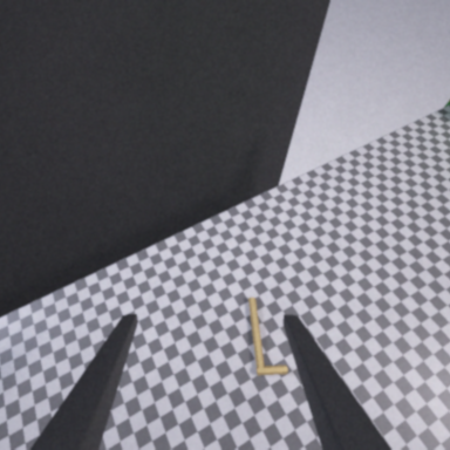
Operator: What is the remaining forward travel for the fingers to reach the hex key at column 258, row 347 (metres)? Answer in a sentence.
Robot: Along where the gripper points, the separation between its tips and the hex key at column 258, row 347 is 0.131 m.
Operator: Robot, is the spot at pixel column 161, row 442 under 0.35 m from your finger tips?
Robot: yes
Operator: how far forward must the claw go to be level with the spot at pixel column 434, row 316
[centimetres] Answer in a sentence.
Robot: In the gripper's forward direction, the gap from the tips to the spot at pixel column 434, row 316 measures 15.8 cm.
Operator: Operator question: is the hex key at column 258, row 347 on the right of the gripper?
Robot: yes
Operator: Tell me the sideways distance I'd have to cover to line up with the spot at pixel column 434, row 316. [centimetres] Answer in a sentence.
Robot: The sideways correction needed to align the end effector with the spot at pixel column 434, row 316 is 25.1 cm right.
